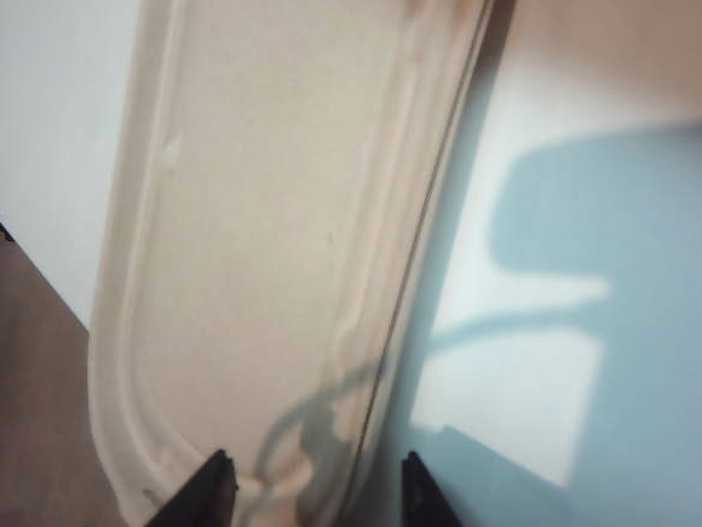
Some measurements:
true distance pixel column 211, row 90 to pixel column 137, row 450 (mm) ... 115
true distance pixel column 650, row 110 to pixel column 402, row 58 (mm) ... 54
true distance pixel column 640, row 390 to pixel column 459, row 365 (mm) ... 35
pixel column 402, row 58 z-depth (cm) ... 12.4
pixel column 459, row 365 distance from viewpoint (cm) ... 11.6
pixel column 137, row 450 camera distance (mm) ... 178
